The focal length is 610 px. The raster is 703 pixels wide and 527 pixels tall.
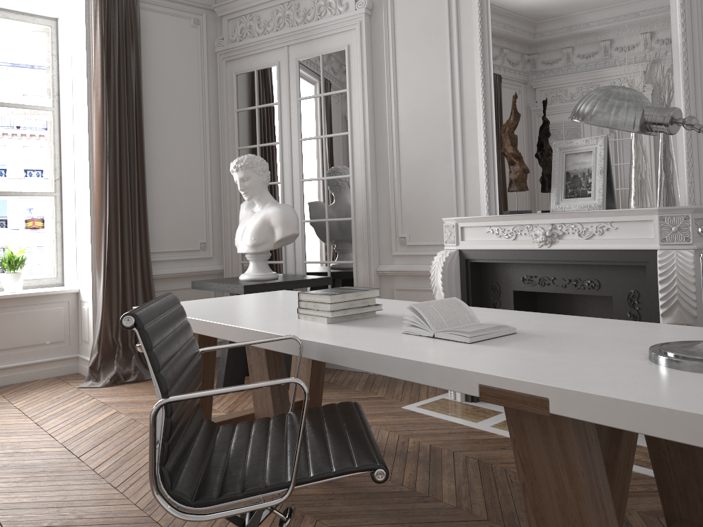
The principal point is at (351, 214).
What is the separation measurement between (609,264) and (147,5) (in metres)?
4.19

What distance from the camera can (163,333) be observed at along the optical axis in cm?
148

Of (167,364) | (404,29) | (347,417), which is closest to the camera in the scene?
(167,364)

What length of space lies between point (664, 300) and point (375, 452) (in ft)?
6.20

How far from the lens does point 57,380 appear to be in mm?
4716

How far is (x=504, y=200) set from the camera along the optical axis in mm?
3973

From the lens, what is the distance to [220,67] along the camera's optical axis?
5433 millimetres

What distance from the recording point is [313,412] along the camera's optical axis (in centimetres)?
181

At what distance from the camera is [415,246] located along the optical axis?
4.45 meters

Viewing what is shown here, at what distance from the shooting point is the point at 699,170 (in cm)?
308

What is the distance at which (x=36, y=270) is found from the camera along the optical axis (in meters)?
7.63

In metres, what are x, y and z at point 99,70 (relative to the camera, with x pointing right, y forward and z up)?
(-1.97, 4.76, 1.13)

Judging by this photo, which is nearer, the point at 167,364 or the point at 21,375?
the point at 167,364

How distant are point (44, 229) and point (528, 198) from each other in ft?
20.8

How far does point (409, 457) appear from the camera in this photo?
9.44 feet

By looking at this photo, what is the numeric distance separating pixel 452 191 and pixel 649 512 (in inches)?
95.8

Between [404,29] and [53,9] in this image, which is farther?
[53,9]

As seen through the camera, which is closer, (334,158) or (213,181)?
(334,158)

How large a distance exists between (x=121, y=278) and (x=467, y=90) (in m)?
3.01

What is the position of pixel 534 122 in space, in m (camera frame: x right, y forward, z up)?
(1.15, 3.80, 0.57)

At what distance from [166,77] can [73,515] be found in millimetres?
3720

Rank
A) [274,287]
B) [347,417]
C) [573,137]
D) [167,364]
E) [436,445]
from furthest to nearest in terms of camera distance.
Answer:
[274,287] > [573,137] > [436,445] > [347,417] > [167,364]

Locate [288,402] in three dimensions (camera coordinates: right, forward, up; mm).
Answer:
(-291, 2812, -873)
